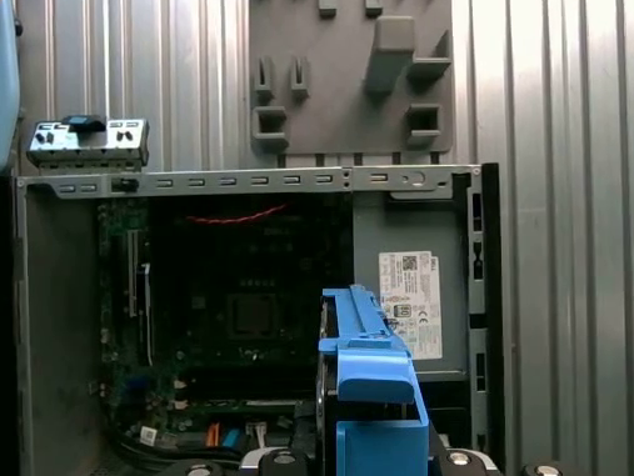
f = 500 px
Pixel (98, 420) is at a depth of 49.9 centimeters.
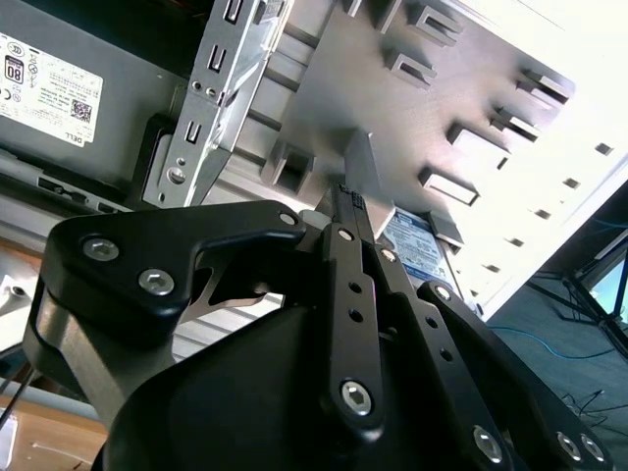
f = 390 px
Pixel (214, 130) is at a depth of 19.6 centimeters.
